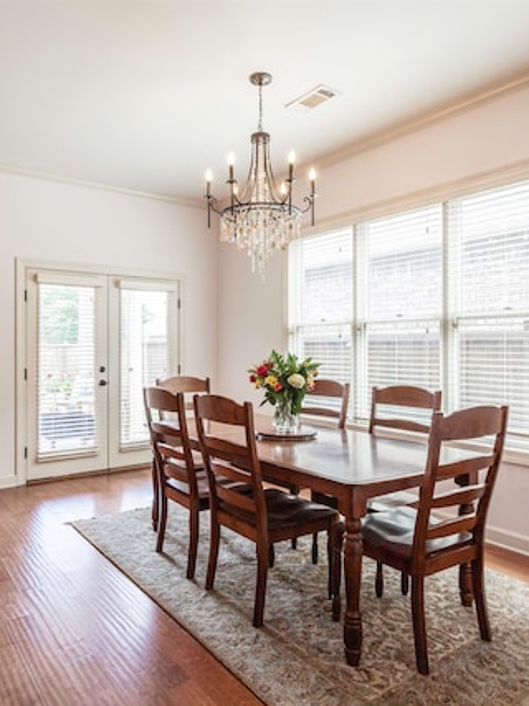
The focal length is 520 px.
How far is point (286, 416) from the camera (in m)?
2.76
